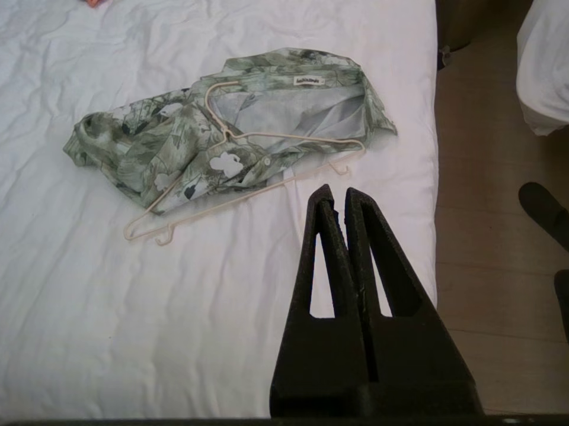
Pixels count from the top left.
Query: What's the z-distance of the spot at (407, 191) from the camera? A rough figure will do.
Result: 24 inches
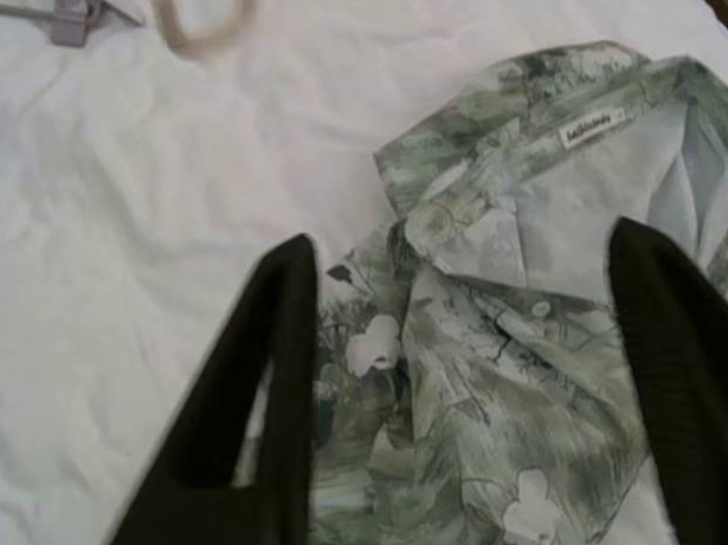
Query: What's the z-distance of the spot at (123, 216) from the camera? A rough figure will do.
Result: 23 inches
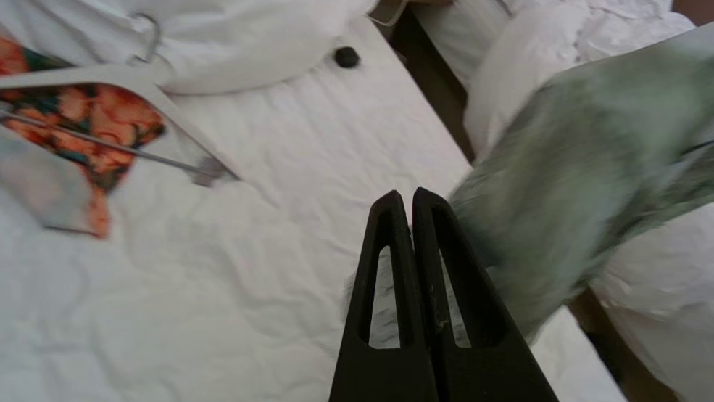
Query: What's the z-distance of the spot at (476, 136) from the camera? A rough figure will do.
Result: 58 inches
